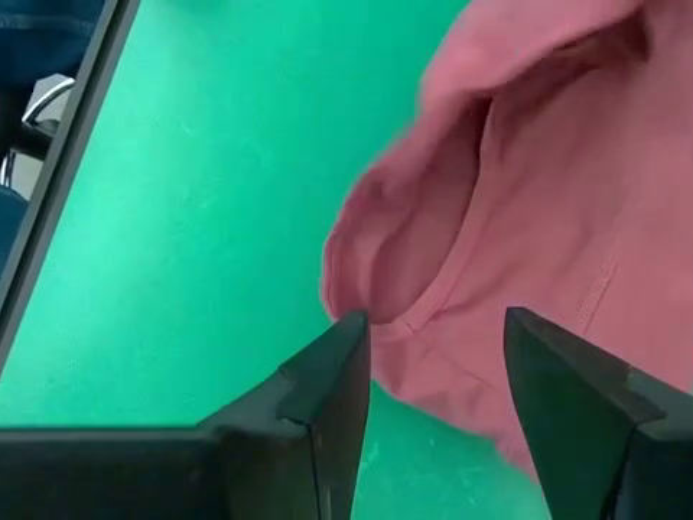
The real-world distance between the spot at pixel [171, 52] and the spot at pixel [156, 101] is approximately 2.5 centimetres.
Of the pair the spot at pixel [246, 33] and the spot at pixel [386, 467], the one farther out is the spot at pixel [246, 33].
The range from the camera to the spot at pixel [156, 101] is 22.8 centimetres.
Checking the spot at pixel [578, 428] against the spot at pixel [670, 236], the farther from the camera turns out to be the spot at pixel [670, 236].
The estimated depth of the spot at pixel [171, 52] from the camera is 23.1 centimetres.
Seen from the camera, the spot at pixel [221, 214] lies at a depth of 21.2 centimetres.
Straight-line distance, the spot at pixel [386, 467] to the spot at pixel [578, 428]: 12.7 centimetres.
